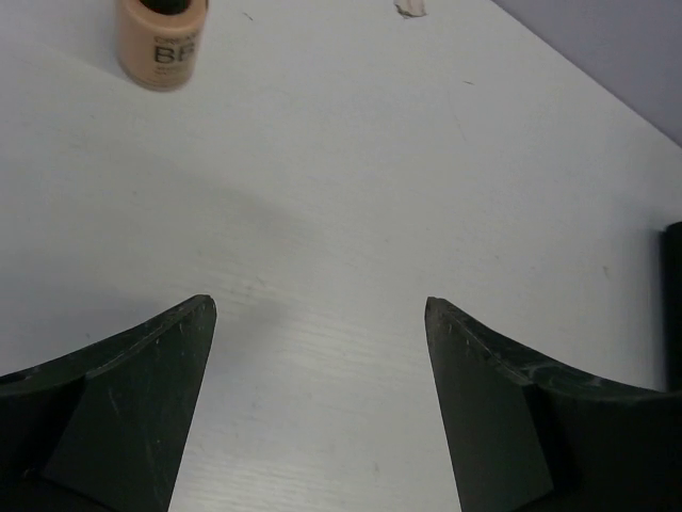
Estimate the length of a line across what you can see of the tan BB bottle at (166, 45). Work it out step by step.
True size ≈ 3.7 cm
Edge pixels: (117, 45), (198, 45)
Apparent size = 198 − 117 = 81 px
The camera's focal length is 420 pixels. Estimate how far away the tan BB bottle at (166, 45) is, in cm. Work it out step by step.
Depth = focal length × true size / apparent size = 420 × 3.7 / 81 = 19.2 cm
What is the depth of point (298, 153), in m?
0.242
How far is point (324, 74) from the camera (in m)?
0.256
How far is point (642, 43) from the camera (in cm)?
32.8
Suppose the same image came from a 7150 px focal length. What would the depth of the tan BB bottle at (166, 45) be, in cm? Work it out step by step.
Depth = focal length × true size / apparent size = 7150 × 3.7 / 81 = 326.6 cm
